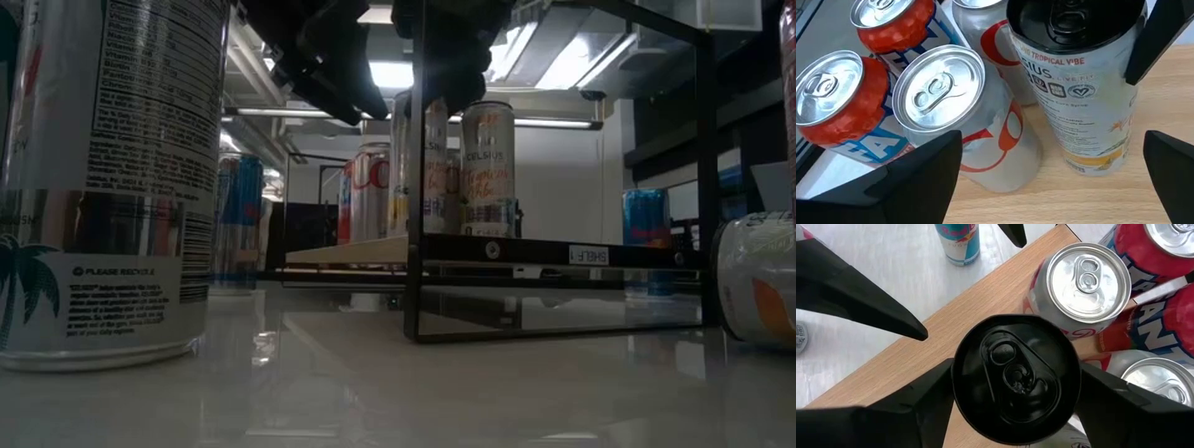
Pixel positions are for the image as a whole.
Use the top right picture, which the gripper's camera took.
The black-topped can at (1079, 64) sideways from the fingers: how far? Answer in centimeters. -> Right by 1.0 cm.
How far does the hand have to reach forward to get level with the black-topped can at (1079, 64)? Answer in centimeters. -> 0.5 cm.
